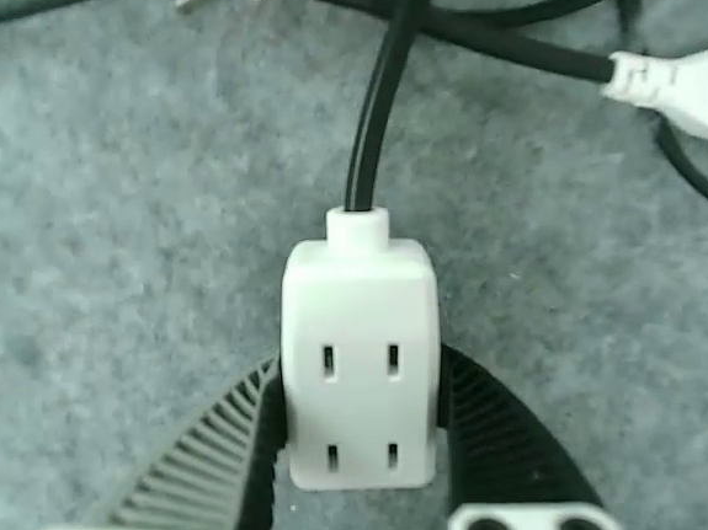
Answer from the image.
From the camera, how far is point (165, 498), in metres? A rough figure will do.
0.08 m.
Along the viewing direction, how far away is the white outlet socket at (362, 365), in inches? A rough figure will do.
4 in.
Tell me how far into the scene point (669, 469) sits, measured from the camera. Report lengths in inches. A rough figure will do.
6 in.
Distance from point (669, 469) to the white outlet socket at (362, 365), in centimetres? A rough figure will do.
10 cm.
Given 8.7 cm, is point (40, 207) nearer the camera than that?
No.
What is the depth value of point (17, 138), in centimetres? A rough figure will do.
12 cm.
